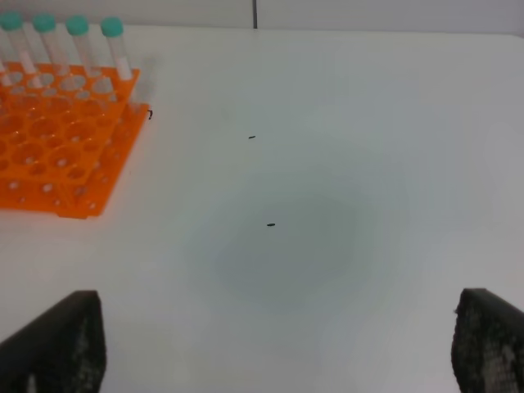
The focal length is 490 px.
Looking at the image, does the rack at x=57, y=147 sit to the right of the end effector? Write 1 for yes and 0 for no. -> 0
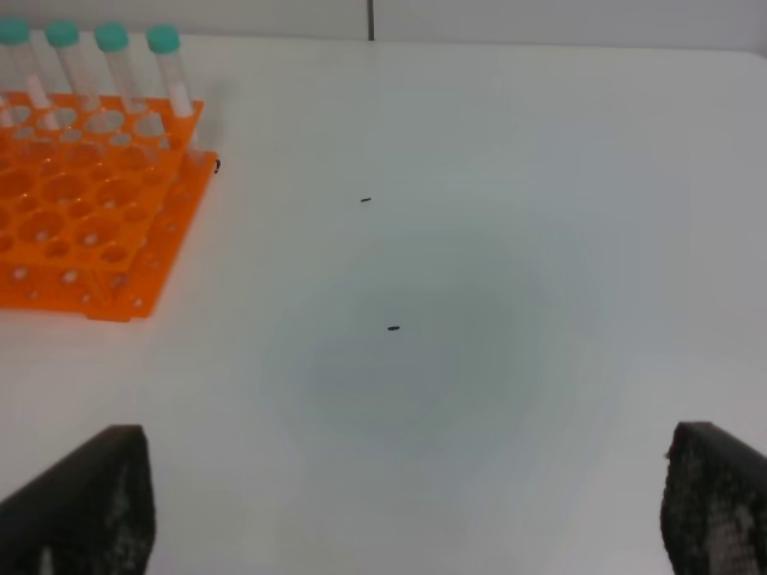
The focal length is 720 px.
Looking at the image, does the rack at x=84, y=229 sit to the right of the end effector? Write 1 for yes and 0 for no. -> 0
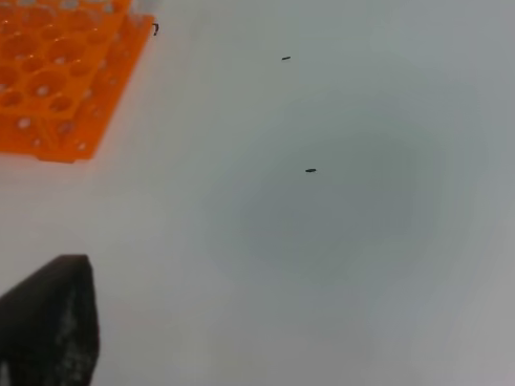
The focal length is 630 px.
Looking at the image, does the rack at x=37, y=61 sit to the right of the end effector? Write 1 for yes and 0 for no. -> 0
